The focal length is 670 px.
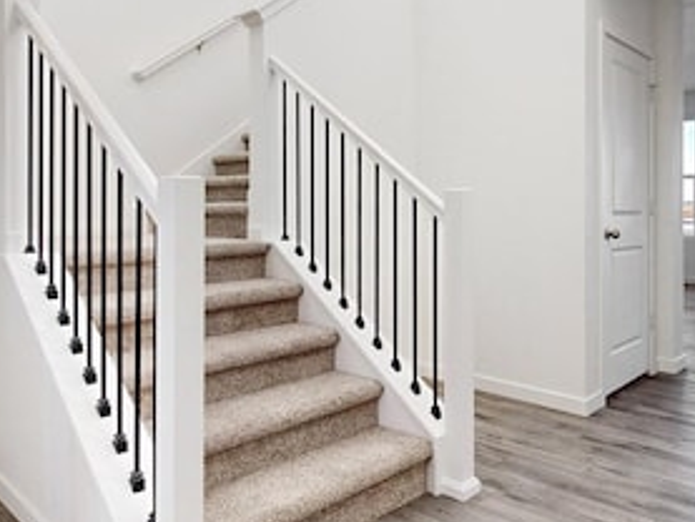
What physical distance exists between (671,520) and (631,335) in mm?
1718

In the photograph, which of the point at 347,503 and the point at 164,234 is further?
the point at 347,503

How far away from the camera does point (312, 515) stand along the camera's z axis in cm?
206

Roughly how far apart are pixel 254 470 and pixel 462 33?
2668 mm

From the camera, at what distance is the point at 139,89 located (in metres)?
3.49

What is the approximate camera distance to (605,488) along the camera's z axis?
256 cm

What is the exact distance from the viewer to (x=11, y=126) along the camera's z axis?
227 cm

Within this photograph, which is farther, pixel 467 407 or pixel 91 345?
pixel 467 407

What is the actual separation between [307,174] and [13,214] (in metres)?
1.56

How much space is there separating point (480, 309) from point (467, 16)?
166 centimetres

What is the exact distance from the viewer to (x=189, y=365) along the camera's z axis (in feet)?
5.19

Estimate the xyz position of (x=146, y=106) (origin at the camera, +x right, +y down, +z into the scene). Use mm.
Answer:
(-1076, -831, 3520)

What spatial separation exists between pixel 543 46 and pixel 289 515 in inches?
102

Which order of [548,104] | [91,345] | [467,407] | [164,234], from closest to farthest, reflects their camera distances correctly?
1. [164,234]
2. [91,345]
3. [467,407]
4. [548,104]

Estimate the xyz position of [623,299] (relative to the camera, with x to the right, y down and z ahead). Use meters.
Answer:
(1.53, 0.21, 3.78)

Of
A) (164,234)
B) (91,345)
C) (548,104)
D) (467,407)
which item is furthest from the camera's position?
(548,104)

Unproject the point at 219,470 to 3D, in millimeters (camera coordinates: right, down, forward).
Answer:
(-390, 630, 2094)

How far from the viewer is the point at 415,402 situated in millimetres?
2532

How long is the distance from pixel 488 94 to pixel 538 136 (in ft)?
1.31

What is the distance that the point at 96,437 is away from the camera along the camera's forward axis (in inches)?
71.7

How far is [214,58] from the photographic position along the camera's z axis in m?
3.79

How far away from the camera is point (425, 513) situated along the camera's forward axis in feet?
7.71

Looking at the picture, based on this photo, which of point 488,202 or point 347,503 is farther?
point 488,202
